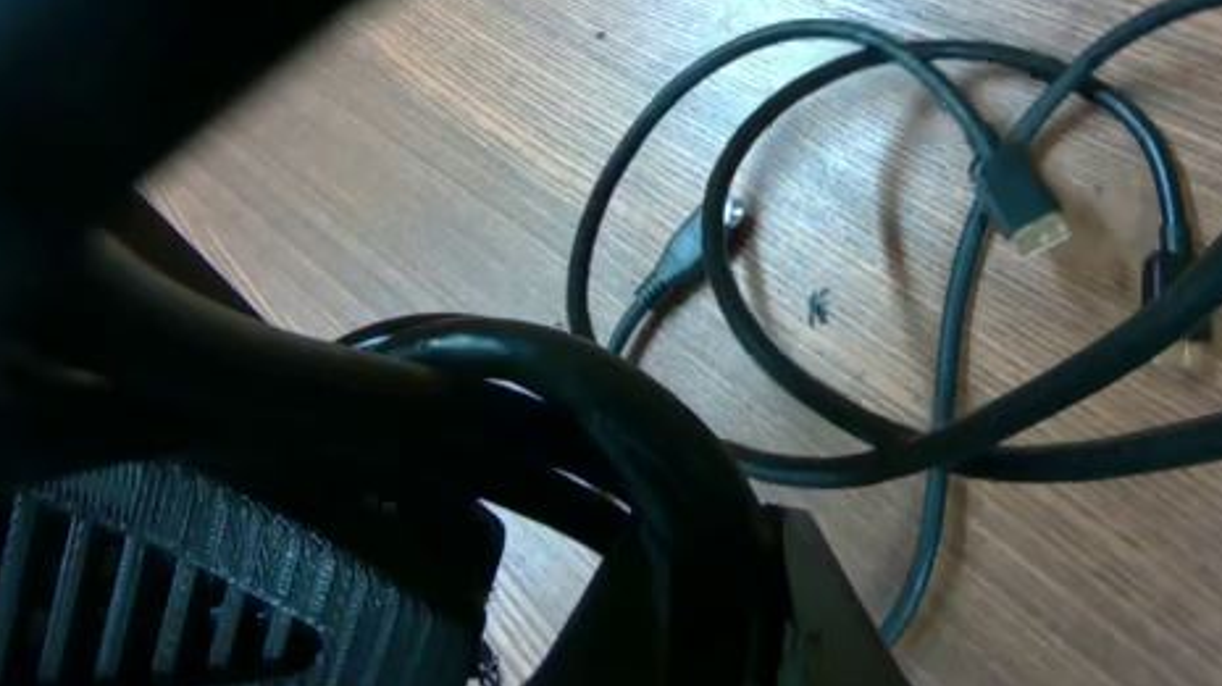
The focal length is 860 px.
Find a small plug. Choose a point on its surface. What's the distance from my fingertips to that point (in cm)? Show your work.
Where the fingertips would meet: at (725, 549), depth ≈ 9.5 cm
Small plug: at (1018, 201), depth ≈ 22.5 cm
Ahead = object depth - fingertip depth = 22.5 - 9.5 = 13.0 cm
Right of the fingertips ≈ 7.7 cm
Down from the fingertips ≈ -4.4 cm
Straight-line distance = √(ahead² + right² + down²) = √(13.0² + 7.7² + (-4.4)²) = 15.7 cm
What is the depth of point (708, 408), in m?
0.27
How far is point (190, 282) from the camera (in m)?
0.10
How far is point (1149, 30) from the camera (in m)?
0.22
